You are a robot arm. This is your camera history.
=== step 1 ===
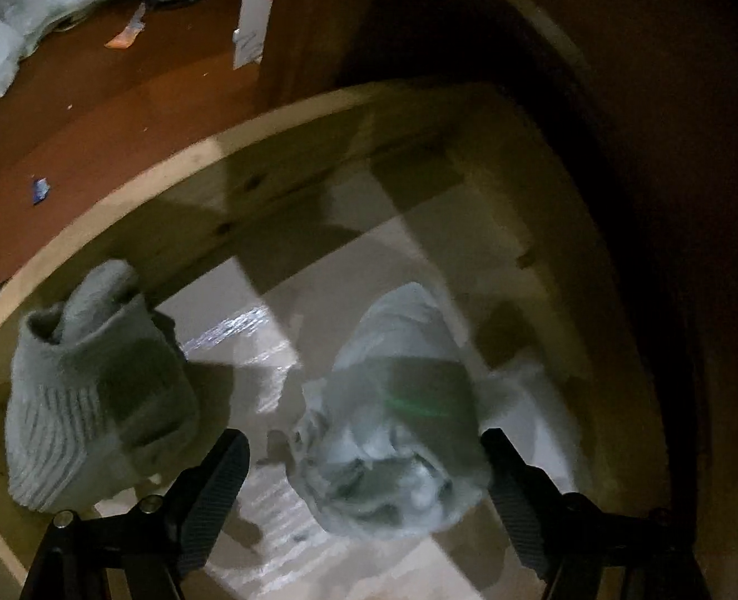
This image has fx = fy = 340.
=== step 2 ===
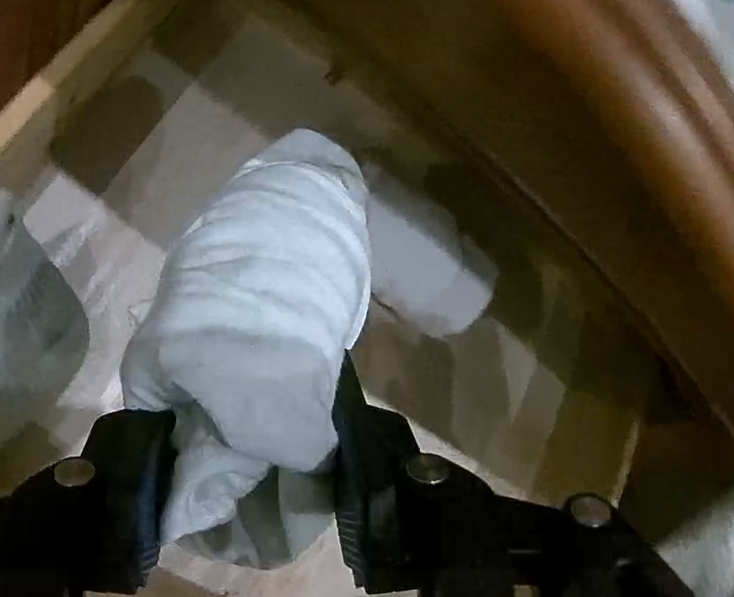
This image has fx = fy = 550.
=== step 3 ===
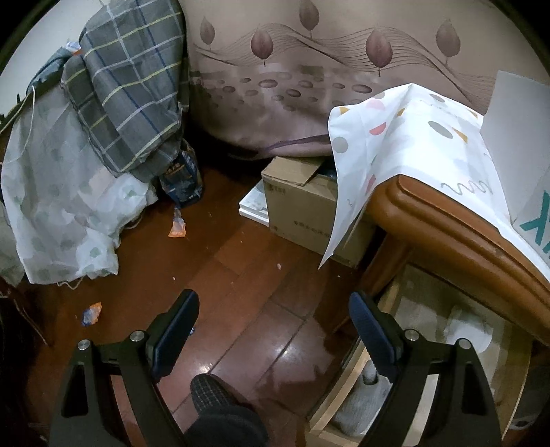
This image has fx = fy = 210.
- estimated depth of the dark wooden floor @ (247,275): 23.8 inches
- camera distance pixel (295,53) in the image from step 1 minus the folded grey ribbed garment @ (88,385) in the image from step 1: 1.0 inches
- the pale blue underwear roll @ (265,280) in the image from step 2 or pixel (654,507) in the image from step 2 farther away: pixel (654,507) in the image from step 2
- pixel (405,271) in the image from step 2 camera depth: 10.6 inches
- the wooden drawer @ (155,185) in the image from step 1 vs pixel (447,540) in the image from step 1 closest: the wooden drawer @ (155,185) in the image from step 1
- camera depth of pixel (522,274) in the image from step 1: 7.7 inches
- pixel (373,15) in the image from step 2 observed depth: 5.4 inches
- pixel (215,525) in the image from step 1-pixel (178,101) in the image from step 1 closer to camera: pixel (215,525) in the image from step 1
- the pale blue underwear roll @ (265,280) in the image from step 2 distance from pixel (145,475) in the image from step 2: 1.7 inches
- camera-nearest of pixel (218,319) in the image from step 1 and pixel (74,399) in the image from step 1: pixel (74,399) in the image from step 1
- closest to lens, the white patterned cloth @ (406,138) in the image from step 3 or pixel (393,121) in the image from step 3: the white patterned cloth @ (406,138) in the image from step 3
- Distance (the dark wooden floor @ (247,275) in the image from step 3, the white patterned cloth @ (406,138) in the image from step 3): 21.3 inches
